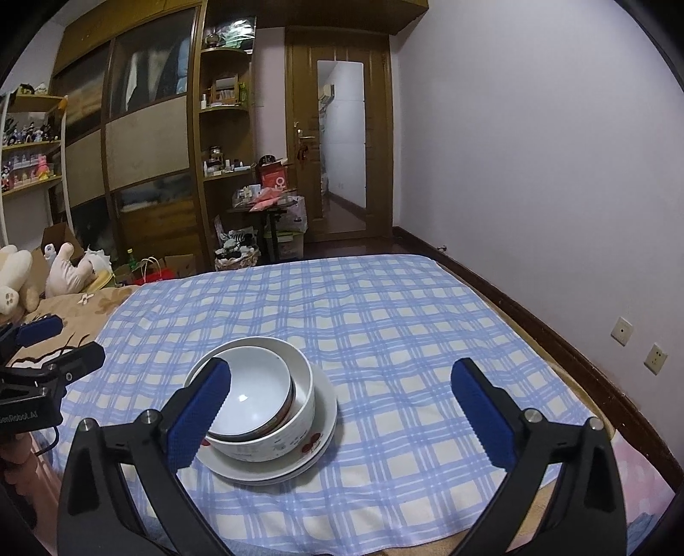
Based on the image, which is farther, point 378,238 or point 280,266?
point 378,238

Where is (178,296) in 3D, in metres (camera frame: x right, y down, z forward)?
(-0.401, 0.032, 0.565)

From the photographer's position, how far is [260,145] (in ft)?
5.986

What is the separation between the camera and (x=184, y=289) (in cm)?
59.7

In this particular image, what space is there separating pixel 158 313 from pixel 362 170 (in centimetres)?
206.7

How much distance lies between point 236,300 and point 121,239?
1.569 meters

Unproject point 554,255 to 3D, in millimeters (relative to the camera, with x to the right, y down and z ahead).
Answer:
(933, -124, 868)

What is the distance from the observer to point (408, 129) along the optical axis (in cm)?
188.1

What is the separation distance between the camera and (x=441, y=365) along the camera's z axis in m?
0.349

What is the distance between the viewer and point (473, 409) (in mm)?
79

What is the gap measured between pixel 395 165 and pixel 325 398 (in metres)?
2.300

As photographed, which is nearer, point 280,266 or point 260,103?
point 280,266

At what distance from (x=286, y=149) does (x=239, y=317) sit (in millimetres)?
1836

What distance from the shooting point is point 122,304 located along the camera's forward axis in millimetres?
526

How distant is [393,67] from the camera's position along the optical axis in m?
1.734

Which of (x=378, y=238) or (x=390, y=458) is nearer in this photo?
(x=390, y=458)

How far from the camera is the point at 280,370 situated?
0.257 m

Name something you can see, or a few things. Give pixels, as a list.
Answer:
- red box (274,182)
